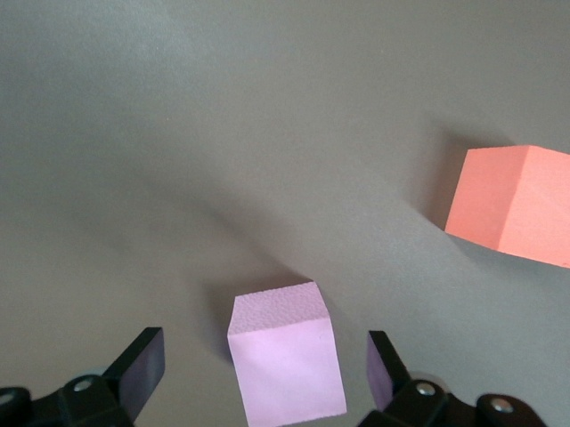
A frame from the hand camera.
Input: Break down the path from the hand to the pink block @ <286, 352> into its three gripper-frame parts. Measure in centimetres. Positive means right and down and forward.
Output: [1, 2, 3]
